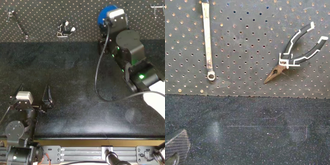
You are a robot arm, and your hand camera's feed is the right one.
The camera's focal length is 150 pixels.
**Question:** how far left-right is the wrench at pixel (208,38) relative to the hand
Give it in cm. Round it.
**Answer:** left: 12 cm

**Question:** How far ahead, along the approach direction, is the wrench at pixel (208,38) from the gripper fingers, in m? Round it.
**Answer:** 0.24 m

